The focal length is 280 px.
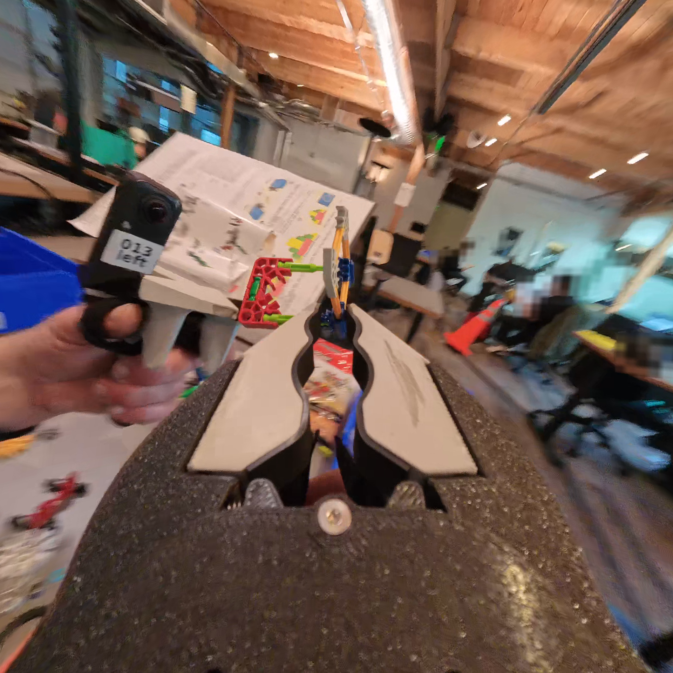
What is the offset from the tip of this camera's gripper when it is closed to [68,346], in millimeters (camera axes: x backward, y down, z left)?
(-39, 22, 182)

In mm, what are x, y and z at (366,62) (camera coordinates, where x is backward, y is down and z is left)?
(-4667, -4528, -501)

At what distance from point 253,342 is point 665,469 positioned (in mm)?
3189

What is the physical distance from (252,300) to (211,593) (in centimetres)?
13.7

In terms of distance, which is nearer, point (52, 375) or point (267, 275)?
point (267, 275)

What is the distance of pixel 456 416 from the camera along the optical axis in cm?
7.6

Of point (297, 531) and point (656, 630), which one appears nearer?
point (297, 531)

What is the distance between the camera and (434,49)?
3526 mm

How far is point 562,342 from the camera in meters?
2.963

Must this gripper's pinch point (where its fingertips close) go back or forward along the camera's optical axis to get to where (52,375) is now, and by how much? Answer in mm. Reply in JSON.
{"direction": "forward", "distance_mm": 45}

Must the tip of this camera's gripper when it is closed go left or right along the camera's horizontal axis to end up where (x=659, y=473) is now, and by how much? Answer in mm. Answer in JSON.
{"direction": "right", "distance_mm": 2452}

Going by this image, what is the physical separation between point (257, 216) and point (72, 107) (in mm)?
992

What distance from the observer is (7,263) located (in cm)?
55.9

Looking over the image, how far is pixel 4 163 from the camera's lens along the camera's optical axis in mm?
805

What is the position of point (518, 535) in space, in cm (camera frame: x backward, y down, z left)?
(-5.2, 3.7, -3.4)

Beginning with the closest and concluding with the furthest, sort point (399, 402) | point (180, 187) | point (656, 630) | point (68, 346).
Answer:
1. point (399, 402)
2. point (68, 346)
3. point (180, 187)
4. point (656, 630)

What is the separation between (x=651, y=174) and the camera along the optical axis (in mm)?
4571

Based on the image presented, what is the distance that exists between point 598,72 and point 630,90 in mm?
402

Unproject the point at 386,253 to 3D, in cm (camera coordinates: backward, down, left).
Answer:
(-214.0, -62.8, -37.9)

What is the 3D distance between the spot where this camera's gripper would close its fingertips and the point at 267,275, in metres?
0.050

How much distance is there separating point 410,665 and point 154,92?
111.07 inches

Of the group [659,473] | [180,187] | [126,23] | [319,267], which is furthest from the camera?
[126,23]

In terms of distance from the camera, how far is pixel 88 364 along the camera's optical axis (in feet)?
0.662

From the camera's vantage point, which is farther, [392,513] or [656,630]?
[656,630]

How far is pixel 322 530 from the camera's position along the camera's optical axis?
1.97 inches

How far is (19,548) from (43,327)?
214 mm

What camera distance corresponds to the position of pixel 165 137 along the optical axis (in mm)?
4341
